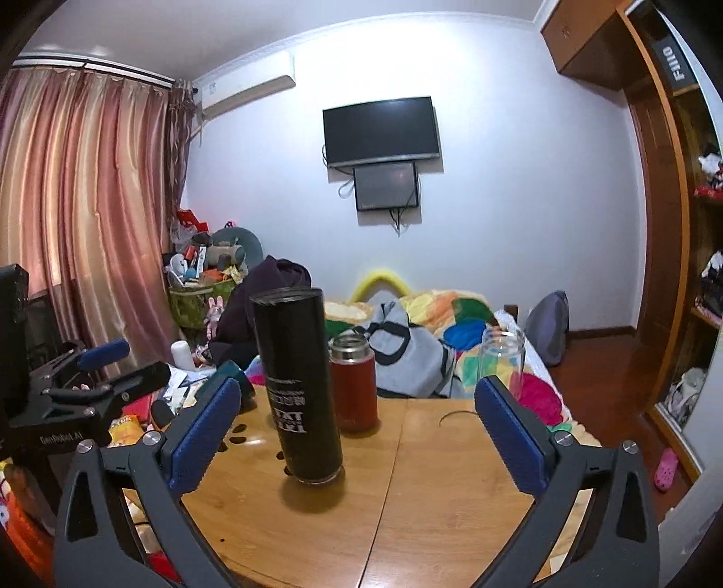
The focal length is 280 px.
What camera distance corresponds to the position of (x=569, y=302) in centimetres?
156.9

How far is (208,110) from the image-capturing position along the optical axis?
5.569ft

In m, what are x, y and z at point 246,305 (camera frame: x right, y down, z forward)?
(-0.438, 0.021, 1.071)

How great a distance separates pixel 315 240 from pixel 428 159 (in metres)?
0.937

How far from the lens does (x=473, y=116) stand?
55.20 inches

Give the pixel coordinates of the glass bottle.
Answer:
[502,357]

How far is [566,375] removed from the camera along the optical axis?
1.278 meters

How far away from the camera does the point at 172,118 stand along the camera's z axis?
1.581m

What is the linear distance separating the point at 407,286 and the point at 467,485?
165.3 centimetres

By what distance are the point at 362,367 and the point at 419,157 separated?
1587mm

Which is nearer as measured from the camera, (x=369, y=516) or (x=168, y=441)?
(x=168, y=441)

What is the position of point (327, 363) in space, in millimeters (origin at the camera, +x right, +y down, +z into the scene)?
(-24, 55, 238)

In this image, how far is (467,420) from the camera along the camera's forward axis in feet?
1.130

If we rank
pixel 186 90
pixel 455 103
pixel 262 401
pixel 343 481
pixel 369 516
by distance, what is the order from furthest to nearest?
pixel 186 90, pixel 455 103, pixel 262 401, pixel 343 481, pixel 369 516

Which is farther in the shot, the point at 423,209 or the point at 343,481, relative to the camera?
the point at 423,209

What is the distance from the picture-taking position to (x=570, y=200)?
1.382 m

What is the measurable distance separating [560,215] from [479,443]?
1.824 meters

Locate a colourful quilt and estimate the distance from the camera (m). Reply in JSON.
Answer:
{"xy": [434, 310], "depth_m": 0.996}

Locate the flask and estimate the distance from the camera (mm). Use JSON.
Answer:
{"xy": [354, 385], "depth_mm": 333}

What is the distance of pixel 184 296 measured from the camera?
172.7 centimetres
